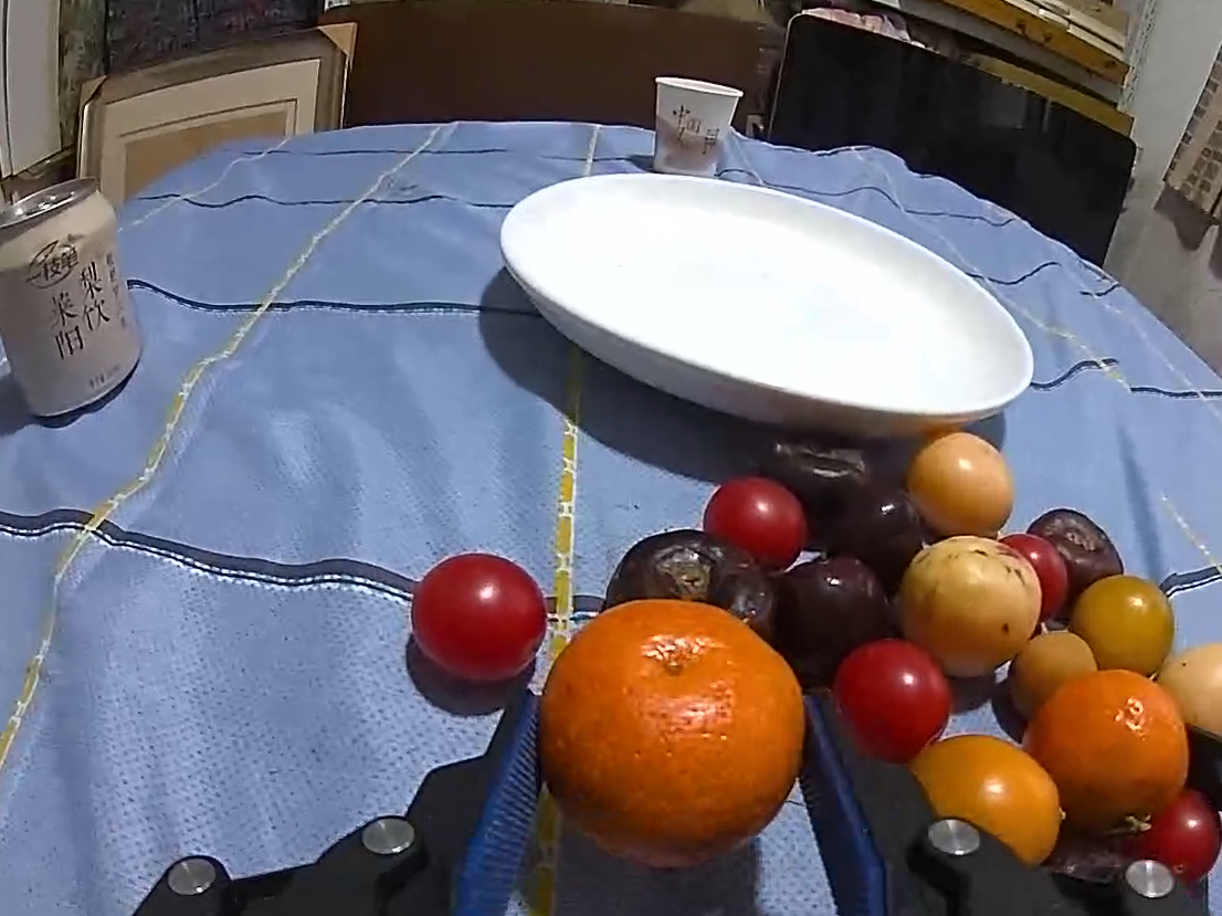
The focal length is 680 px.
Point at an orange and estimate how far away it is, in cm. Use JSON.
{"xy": [669, 727], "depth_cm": 9.8}
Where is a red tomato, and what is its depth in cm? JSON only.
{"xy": [478, 617], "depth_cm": 14.5}
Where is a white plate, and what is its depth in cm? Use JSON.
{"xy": [755, 303], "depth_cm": 32.5}
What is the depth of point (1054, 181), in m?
1.29
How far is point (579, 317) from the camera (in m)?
0.22
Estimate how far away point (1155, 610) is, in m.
0.17
